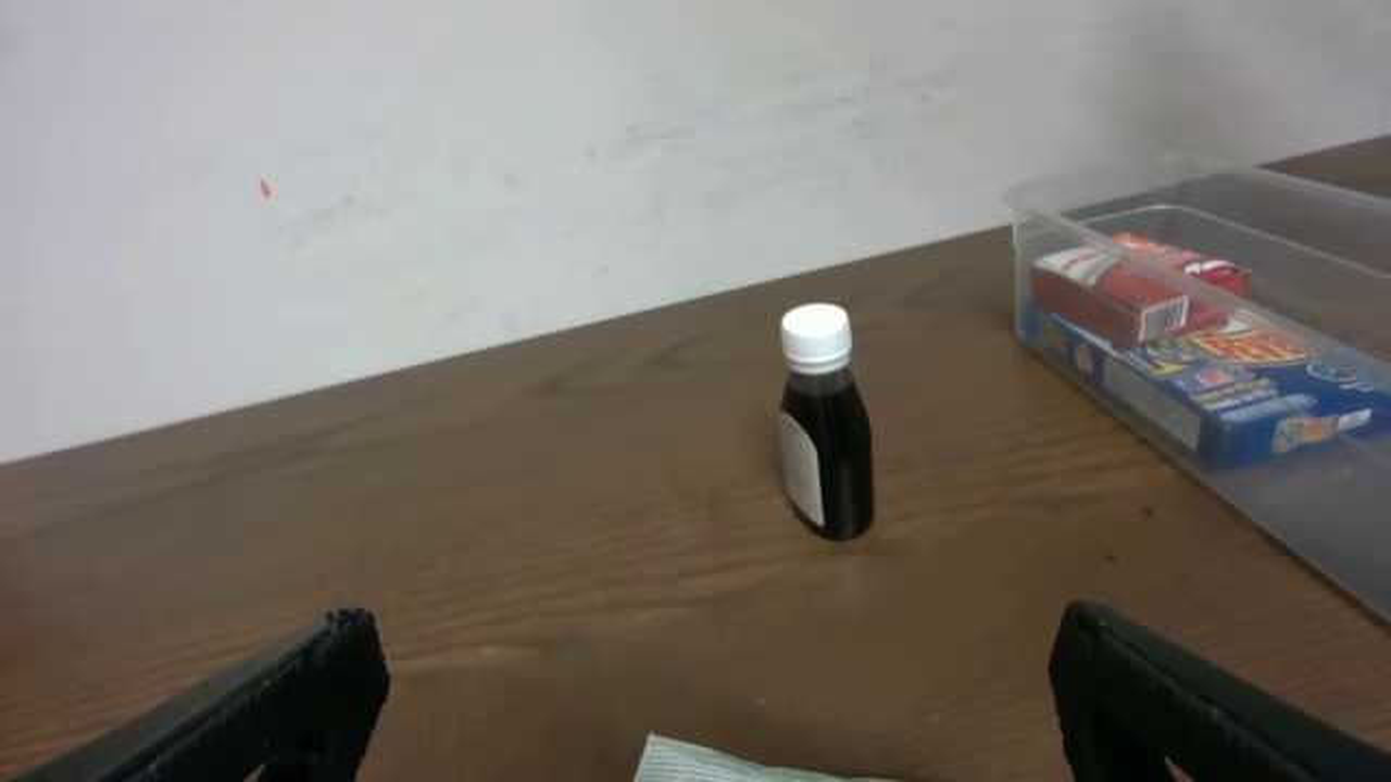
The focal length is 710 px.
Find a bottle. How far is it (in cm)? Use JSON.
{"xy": [826, 426], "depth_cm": 31.3}
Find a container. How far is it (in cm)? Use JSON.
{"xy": [1305, 489], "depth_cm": 28.0}
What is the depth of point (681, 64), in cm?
53.1
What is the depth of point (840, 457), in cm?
31.9
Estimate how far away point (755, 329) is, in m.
0.556
